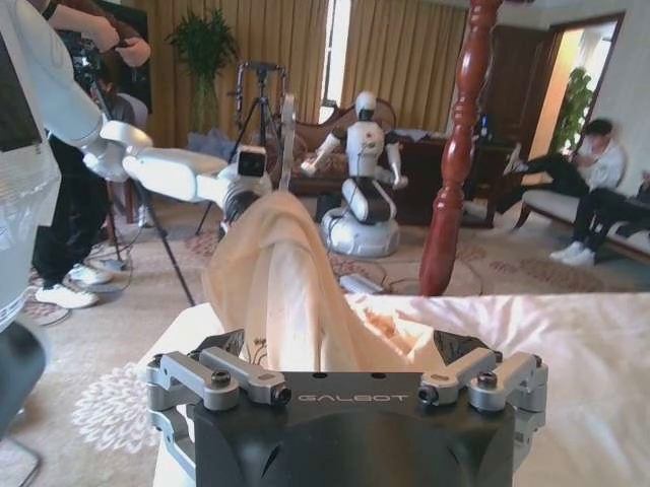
Prompt: From the camera's point of view, is the spot at (317, 33) or the spot at (56, 280) farther away?
Response: the spot at (317, 33)

Prompt: Estimate depth: the spot at (215, 75). I need it in feet.
Response: 14.6 ft

Prompt: What's the depth to the spot at (349, 172) (feet)?
Response: 10.2 ft

Prompt: How far away does the spot at (374, 237) sit from the point where this was shot (feet)?
Response: 9.4 ft

Prompt: How much distance lies between the spot at (349, 172) and the spot at (56, 280), point to point (feet)?
Response: 6.8 ft

Prompt: From the camera, how far is the spot at (587, 468) (feet)?
Response: 1.9 ft

